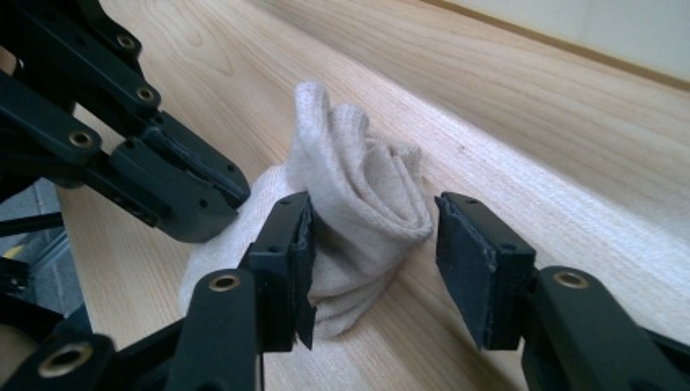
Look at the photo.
Input: Straight-line distance, point (235, 36) to the sock at (358, 188)? I need it in metres. Just the number.
Output: 0.176
Input: Straight-line distance, point (38, 292) to point (131, 103)? I need it in metres. Just the number.
Output: 1.468
Input: Straight-line distance, point (423, 28) to point (223, 201)? I need it in metres. Just the number.
Output: 0.120
Input: Straight-line distance, point (91, 303) to point (314, 127)? I need it in metres. Just the number.
Output: 0.144
Input: what is distance of the sock at (358, 188) to the camera
I need it in metres. Just the number.
Output: 0.088
Input: what depth is point (91, 303) at
I need it in metres. Just the number.
Output: 0.159
